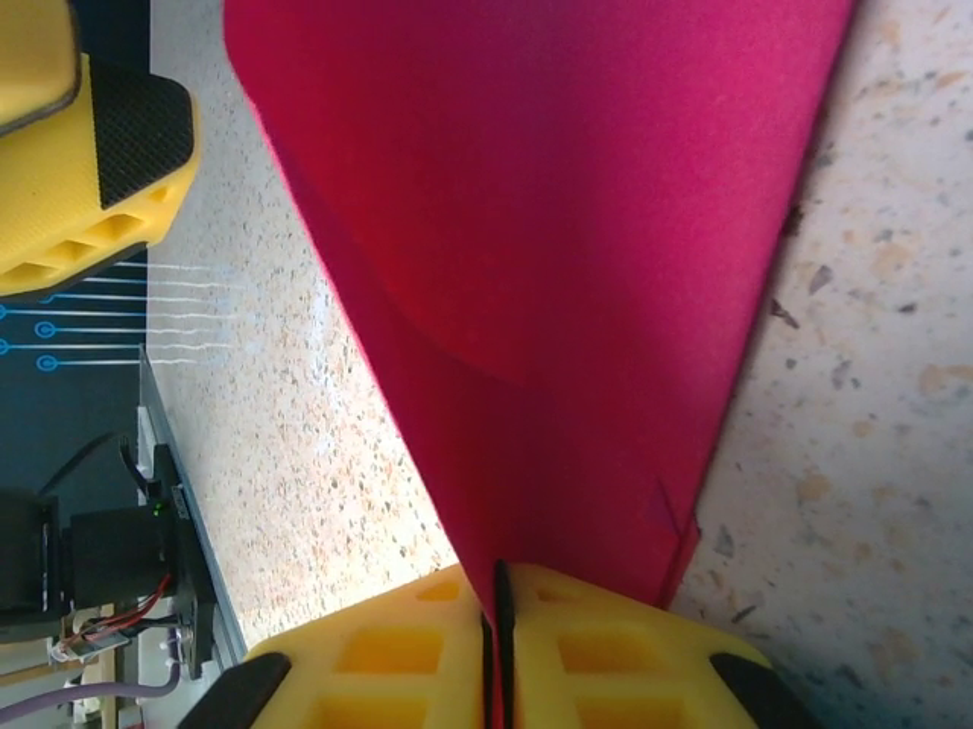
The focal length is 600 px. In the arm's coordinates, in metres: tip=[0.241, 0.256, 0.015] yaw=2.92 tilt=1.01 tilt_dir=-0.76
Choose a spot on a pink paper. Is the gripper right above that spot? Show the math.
Pink paper: pixel (563, 228)
Spot straight below the gripper: (554, 575)
Offset right in the image ≈ 0.013 m
Offset up in the image ≈ 0.054 m
Image right, in the arm's axes = (cos(yaw), sin(yaw)) = (cos(2.92), sin(2.92)) = (-0.976, 0.220)
Image up, in the arm's axes = (-sin(yaw), cos(yaw)) = (-0.220, -0.976)
Move = offset right · image right + offset up · image up = 0.013 · (-0.976, 0.220) + 0.054 · (-0.220, -0.976) = (-0.025, -0.050) m
New position = tip + move = (0.241, 0.256) + (-0.025, -0.050) = (0.216, 0.206) m
Length of the move = √((-0.025)² + (-0.050)²) = 0.056 m
Lined up (within 0.02 m)? 0.056 ≥ 0.02, so no
